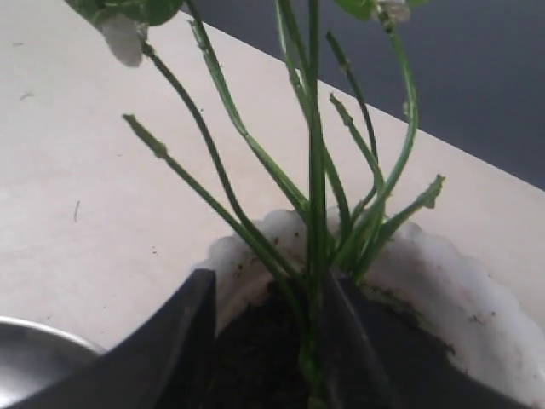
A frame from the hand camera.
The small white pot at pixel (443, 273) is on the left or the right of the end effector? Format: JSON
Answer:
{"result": "right"}
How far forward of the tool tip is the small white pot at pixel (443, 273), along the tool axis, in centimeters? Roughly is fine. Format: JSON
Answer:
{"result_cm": 4}
